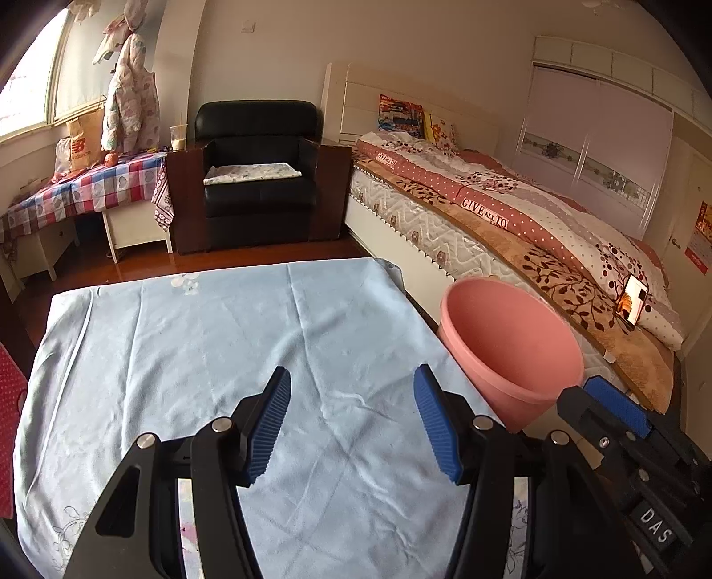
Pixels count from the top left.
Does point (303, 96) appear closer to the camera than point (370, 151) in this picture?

no

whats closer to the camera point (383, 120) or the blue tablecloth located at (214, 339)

the blue tablecloth located at (214, 339)

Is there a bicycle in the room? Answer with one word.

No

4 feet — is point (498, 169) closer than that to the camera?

no

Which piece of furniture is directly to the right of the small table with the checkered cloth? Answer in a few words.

The black armchair

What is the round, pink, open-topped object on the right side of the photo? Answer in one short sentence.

It is a plastic bucket or bin.

